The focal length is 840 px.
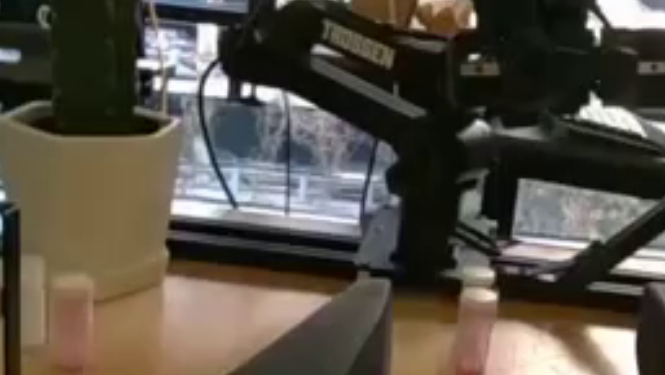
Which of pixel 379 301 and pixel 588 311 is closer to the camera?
pixel 379 301

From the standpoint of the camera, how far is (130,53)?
0.717 meters

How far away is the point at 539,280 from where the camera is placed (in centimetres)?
77.4

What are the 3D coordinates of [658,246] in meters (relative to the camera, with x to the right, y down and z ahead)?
(0.344, 0.063, 0.847)

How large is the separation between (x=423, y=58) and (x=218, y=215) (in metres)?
0.290

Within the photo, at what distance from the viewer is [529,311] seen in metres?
0.734

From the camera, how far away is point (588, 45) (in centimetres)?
60.3

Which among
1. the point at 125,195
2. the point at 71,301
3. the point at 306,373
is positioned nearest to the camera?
the point at 306,373

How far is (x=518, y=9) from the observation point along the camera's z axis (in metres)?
0.645

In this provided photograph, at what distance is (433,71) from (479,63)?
0.134 meters

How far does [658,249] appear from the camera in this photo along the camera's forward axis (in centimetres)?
84.3

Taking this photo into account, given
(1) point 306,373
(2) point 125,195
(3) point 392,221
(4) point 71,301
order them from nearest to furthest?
(1) point 306,373, (4) point 71,301, (2) point 125,195, (3) point 392,221

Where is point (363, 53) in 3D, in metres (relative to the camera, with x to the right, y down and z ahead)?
(0.031, -0.128, 0.796)

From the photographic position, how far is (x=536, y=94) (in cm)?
58.8

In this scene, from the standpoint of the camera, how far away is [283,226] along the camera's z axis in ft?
2.911

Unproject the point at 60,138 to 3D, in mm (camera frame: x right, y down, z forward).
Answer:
(-210, -39, 689)

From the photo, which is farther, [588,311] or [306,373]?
[588,311]

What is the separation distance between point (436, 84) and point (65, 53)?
310mm

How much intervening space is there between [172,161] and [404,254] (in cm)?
22.9

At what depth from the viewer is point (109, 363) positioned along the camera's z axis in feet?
2.003

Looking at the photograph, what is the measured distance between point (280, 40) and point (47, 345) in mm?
364

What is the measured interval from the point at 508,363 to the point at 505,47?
9.42 inches
